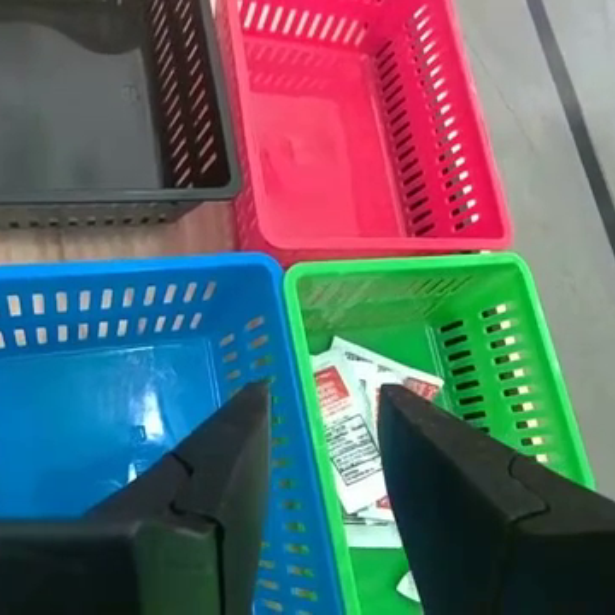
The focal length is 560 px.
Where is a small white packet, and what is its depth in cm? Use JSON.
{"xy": [352, 445], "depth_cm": 22.2}
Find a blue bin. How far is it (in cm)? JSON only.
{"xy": [69, 361], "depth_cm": 21.0}
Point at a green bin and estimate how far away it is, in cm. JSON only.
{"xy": [439, 310], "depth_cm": 25.6}
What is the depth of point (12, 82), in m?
0.235
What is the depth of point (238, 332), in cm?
21.0
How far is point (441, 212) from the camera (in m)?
0.263
